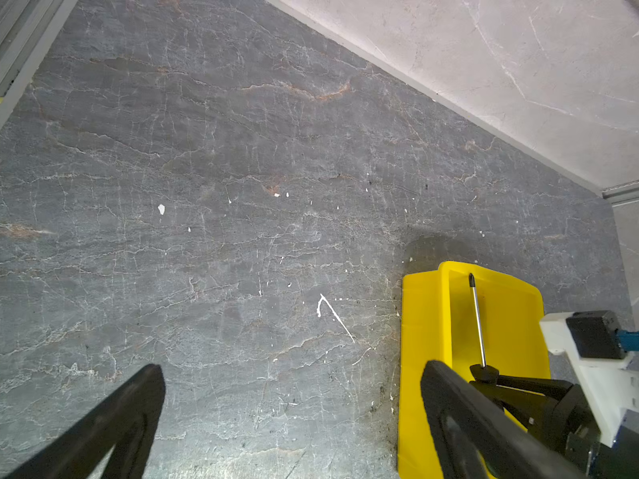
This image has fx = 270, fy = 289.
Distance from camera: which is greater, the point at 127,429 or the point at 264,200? point at 264,200
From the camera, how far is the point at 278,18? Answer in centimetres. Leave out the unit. 38
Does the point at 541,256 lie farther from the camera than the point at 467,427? Yes
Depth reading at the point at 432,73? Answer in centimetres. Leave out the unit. 50
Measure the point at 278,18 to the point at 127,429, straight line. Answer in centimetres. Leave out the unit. 46
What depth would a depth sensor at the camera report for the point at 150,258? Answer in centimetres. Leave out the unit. 25
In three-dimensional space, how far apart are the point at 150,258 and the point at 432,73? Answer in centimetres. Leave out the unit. 53
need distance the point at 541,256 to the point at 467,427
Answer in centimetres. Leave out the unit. 59
